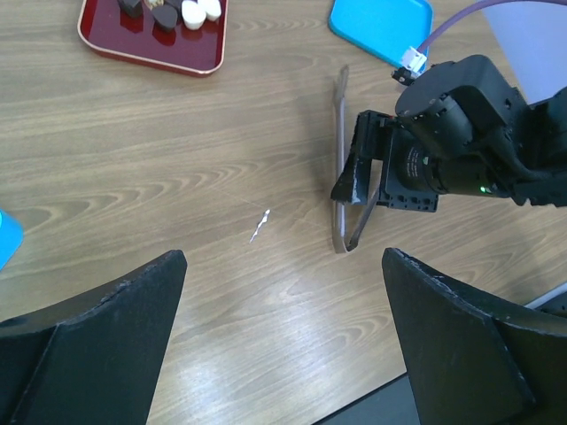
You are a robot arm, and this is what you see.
Would a move to the left bring the gripper in line with the small white scrap at pixel <264, 219>? True or false?
True
Would a move to the left bring the gripper in line with the teal lid at pixel <11, 229>? True or false?
True
Would a move to the left bring the gripper in line with the chocolate at pixel <166, 17>? True or false?
True
Would a move to the left bring the gripper in line with the red tray at pixel <120, 37>? True or false?
True
Along the gripper's forward direction, how far do the fingertips have left to the teal lid at pixel <11, 229> in cm?
About 10.6 cm
In the direction the gripper is pointing, how far off is the chocolate at pixel <166, 17> in cm?
About 38.9 cm
80 cm forward along the gripper axis — would that still leave it short of the red tray at pixel <120, 37>? True or false?
False
